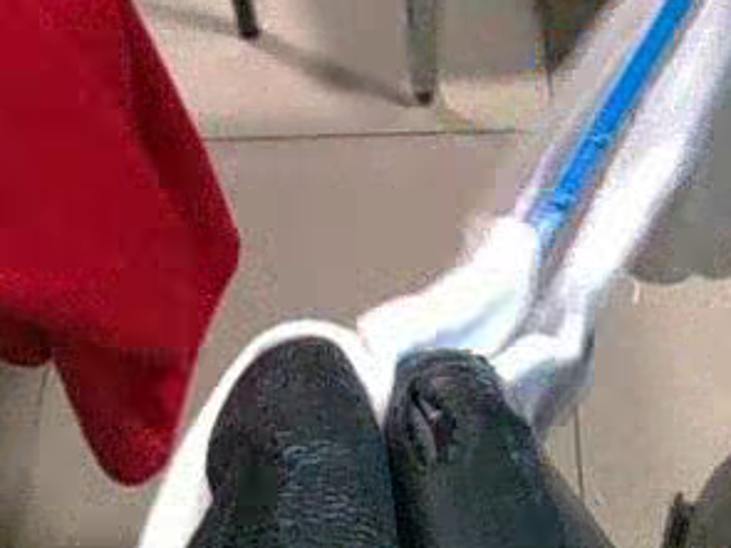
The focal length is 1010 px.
Judging from the image, how far is pixel (30, 174) from pixel (3, 90)?
A) 4.2 cm B) 6.1 cm C) 8.9 cm D) 2.9 cm
D)
So how far away from us is pixel (360, 385) in this picture?
A) 76.0 cm B) 17.7 cm C) 8.6 cm D) 36.7 cm
C)
Pixel (313, 390) — depth?
A) 4.7 cm B) 8.1 cm C) 14.0 cm
B)
How far into the scene is pixel (298, 26), counting from the camera?
A) 126.6 cm B) 60.6 cm
A)
What's the 3D distance pixel (313, 80) to pixel (360, 385)?
A) 116.3 cm B) 425.5 cm C) 222.4 cm D) 60.8 cm
A)
For this image, is the camera closer to pixel (313, 80) or not, when compared with pixel (30, 174)?
A) Yes B) No
B)
Need to know the nearer one: pixel (504, 281) or pixel (3, 90).
A) pixel (3, 90) B) pixel (504, 281)
B)
